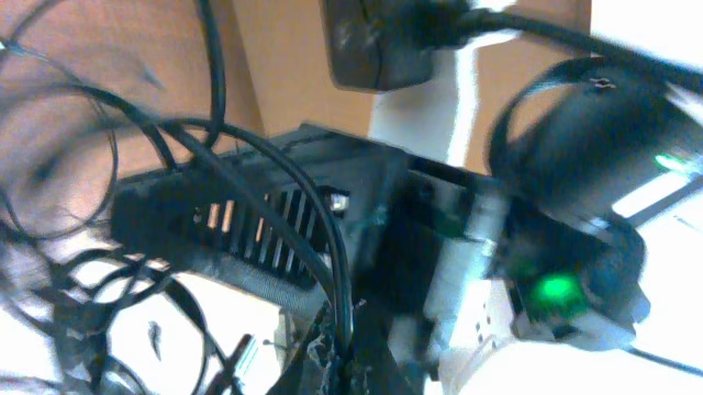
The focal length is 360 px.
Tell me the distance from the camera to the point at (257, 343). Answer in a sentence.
The distance between the lens and the point at (257, 343) is 75.7 centimeters.
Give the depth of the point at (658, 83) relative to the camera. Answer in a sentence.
The z-distance from the camera to the point at (658, 83) is 12.5 centimeters.
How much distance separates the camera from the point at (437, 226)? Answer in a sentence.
The point at (437, 226) appears at a camera distance of 11.7 centimeters.
